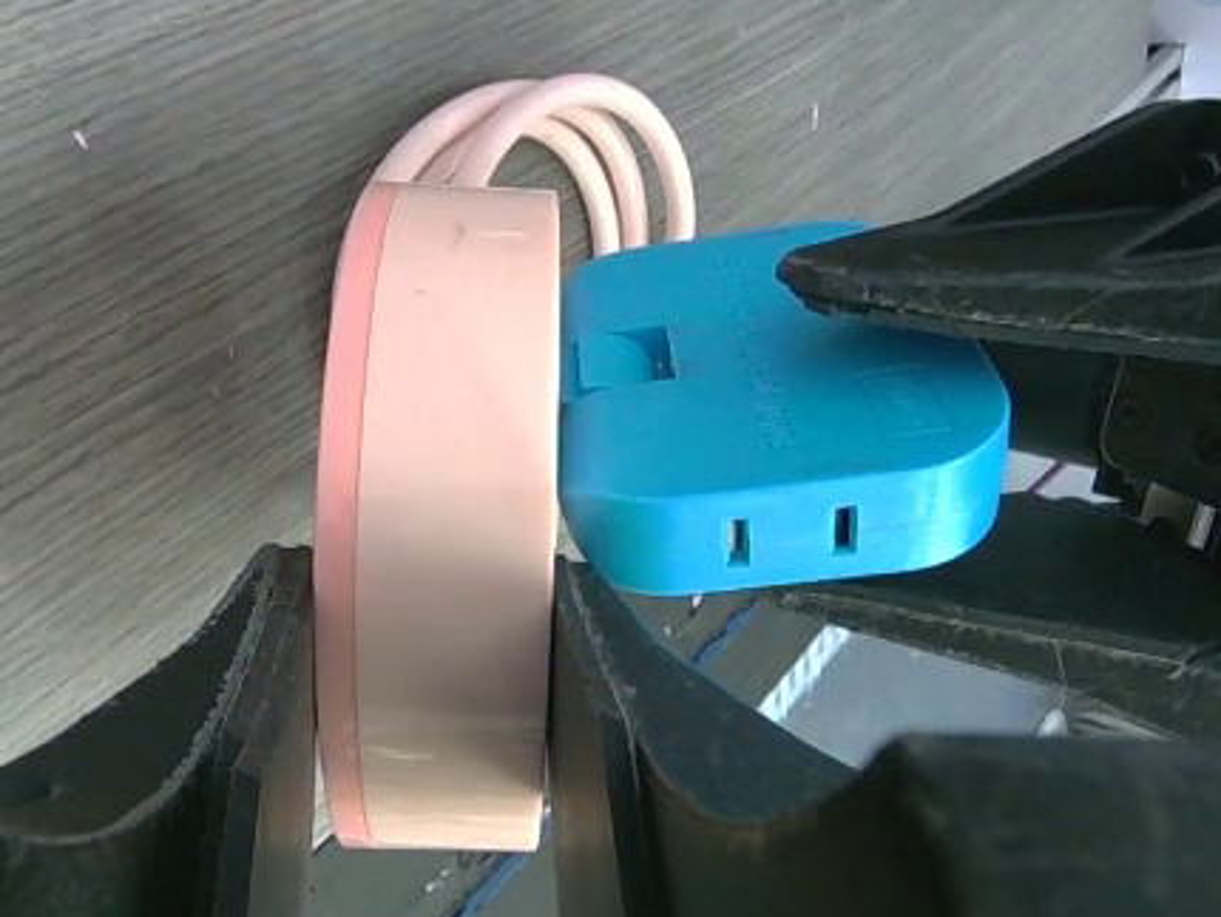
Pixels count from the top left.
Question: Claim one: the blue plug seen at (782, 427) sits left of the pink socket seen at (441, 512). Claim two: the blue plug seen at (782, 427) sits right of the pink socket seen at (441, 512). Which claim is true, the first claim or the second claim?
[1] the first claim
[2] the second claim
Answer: 2

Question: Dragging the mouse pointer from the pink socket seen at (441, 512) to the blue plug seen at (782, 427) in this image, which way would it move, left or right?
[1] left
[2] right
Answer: 2

